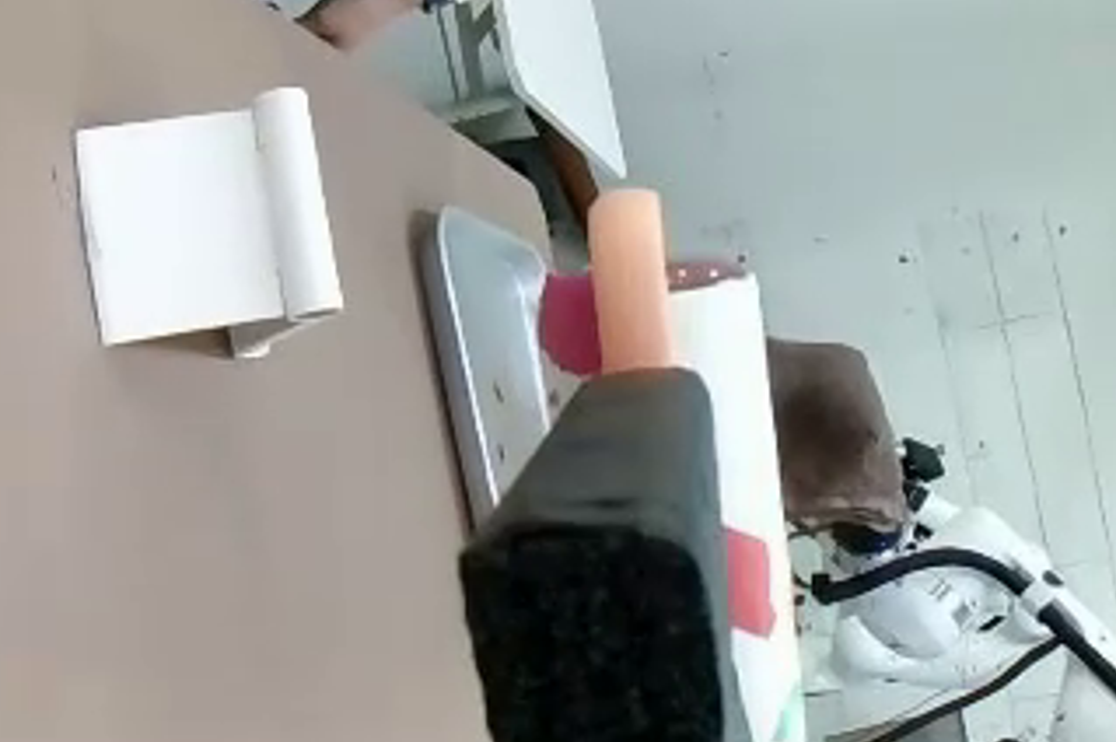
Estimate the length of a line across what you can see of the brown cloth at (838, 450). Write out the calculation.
Physical size ≈ 15.5 cm
Edges: (826, 345), (846, 519)
Size in the image = √((846 − 826)² + (519 − 345)²) = 175 px
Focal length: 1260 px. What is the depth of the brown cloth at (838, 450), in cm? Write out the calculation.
Depth = focal length × physical size ÷ size in the image = 1260 × 15.5 ÷ 175 = 111.6 cm
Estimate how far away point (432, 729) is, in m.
0.807
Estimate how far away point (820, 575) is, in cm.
123.6
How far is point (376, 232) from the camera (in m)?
0.857
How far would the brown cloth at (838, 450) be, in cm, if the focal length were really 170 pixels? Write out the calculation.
Depth = focal length × physical size ÷ size in the image = 170 × 15.5 ÷ 175 = 15.1 cm
